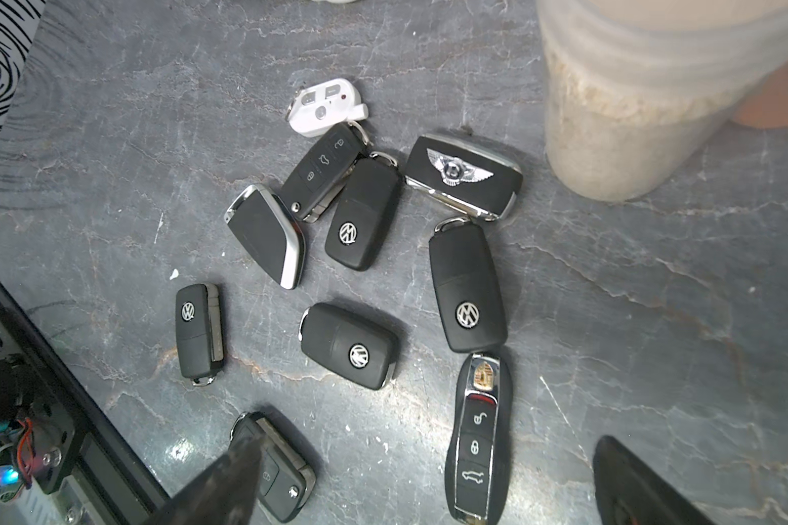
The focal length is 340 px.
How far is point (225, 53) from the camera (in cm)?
28.7
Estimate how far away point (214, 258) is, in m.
0.27
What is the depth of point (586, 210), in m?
0.18
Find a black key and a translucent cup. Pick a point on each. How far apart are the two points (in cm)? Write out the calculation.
Black key: pixel (463, 270), depth ≈ 18.1 cm
Translucent cup: pixel (646, 89), depth ≈ 7.7 cm
Difference across the image ≈ 5.3 cm
Depth difference = 18.1 - 7.7 = 10.4 cm
Distance = √(difference across the image² + depth difference²) = √(5.3² + 10.4²) = 11.7 cm
